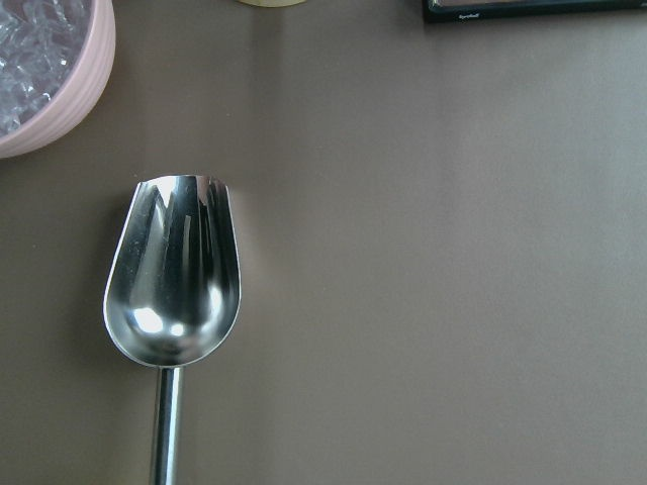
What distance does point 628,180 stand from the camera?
376 mm

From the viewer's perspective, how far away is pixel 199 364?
37.3cm

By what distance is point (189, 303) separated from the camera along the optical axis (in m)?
0.353

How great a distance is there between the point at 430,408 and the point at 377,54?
0.290 meters

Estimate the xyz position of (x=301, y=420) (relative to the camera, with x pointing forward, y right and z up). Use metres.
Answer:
(0.369, -0.018, -0.142)

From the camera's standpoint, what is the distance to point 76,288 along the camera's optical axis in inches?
14.86

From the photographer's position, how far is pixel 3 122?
314mm

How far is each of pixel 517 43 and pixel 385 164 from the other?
0.147 metres

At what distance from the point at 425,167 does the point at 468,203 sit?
4.6 cm

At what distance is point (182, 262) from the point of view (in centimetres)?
35.7

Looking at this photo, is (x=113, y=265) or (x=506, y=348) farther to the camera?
(x=506, y=348)

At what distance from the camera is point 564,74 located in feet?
1.252

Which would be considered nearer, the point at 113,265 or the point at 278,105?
the point at 113,265

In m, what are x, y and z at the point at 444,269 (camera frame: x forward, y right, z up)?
(0.375, 0.096, -0.023)

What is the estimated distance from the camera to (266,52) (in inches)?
15.21

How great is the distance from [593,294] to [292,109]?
11.18 inches

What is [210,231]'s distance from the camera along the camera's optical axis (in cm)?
35.8

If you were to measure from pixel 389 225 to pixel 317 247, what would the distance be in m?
0.060

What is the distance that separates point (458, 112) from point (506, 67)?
55 millimetres

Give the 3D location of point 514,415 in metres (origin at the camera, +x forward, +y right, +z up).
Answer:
(0.367, 0.149, -0.138)

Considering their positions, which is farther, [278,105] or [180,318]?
[278,105]
